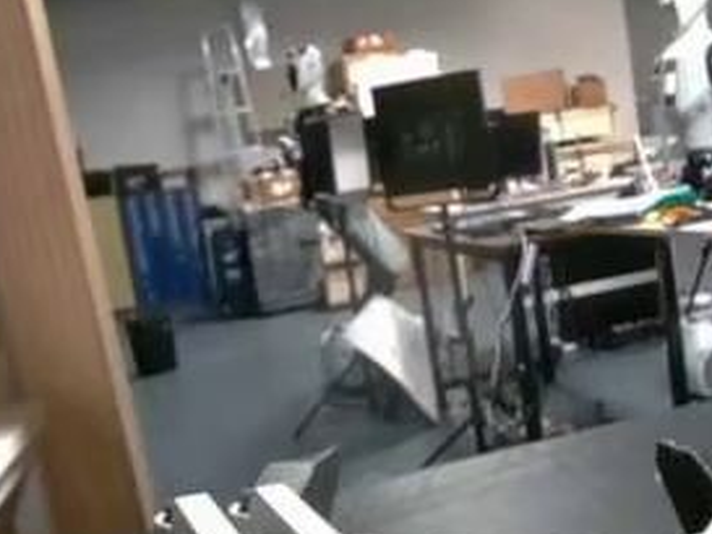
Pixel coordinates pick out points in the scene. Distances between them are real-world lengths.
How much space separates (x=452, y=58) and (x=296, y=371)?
3.677 metres

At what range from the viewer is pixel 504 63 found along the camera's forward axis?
718.8 cm

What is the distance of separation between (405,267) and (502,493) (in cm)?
360.8

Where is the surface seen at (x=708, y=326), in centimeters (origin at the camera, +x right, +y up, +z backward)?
(127.0, -21.6, -295.6)

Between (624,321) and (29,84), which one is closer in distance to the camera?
(29,84)

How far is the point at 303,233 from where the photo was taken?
6370mm

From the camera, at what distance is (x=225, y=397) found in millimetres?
4343

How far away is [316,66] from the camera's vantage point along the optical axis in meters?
3.864

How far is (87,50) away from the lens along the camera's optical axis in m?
7.466

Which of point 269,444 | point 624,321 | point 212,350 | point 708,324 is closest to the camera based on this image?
point 708,324

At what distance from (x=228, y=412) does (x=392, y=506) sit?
11.556 ft

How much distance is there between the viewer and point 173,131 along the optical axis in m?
7.625

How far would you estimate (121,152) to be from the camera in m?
7.596

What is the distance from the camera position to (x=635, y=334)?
402.6cm

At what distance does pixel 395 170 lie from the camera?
2.397m

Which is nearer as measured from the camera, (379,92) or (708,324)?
(379,92)

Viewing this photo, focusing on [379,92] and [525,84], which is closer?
[379,92]

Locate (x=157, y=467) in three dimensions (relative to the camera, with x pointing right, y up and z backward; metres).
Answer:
(-0.759, -0.781, -3.468)

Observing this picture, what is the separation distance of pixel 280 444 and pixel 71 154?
2581 millimetres

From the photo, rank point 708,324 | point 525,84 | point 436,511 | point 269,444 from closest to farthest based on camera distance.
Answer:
point 436,511
point 708,324
point 269,444
point 525,84

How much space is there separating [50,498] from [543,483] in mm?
845

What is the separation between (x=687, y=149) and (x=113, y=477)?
2.389m

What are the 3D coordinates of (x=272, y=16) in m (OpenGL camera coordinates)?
(-0.689, 2.133, -7.434)
